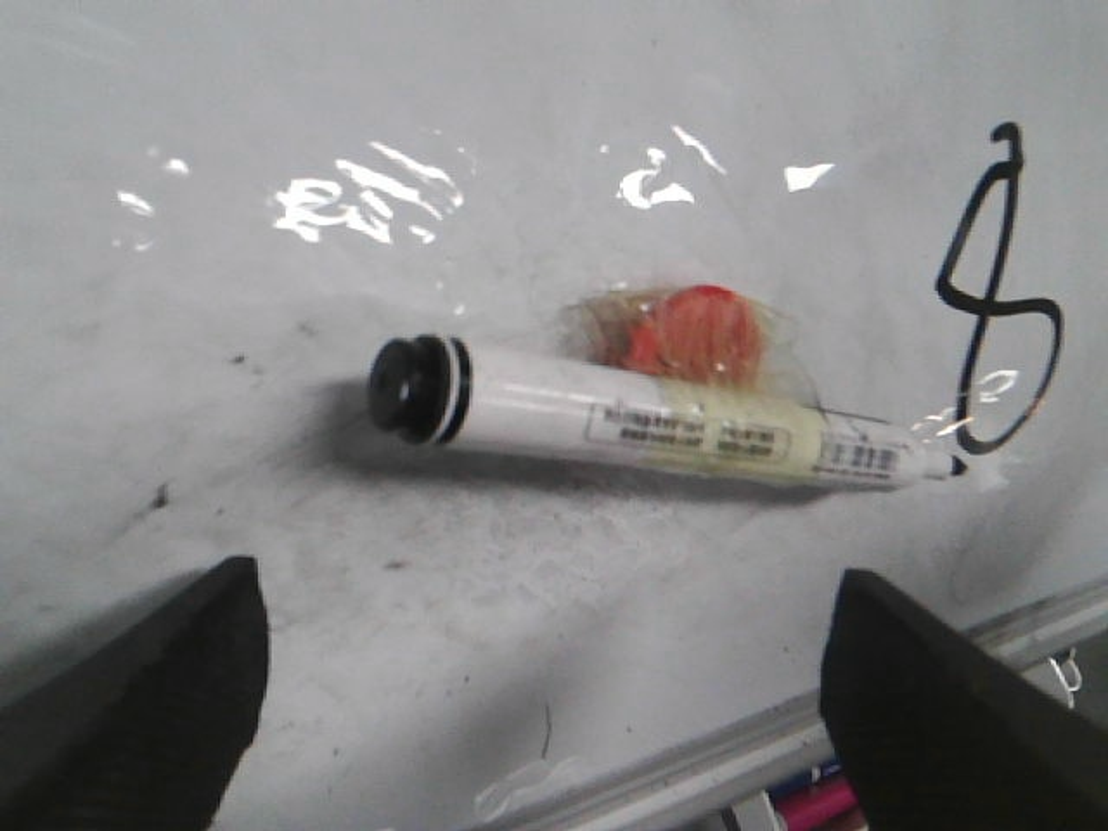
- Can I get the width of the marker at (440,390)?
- 14 mm
